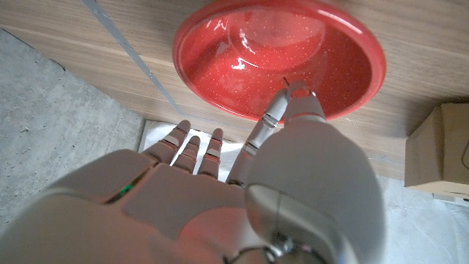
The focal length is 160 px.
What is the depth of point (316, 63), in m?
0.169
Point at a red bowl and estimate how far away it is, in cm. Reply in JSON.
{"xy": [251, 42], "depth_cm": 17.1}
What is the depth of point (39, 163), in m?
0.350
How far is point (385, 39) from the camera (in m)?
0.134
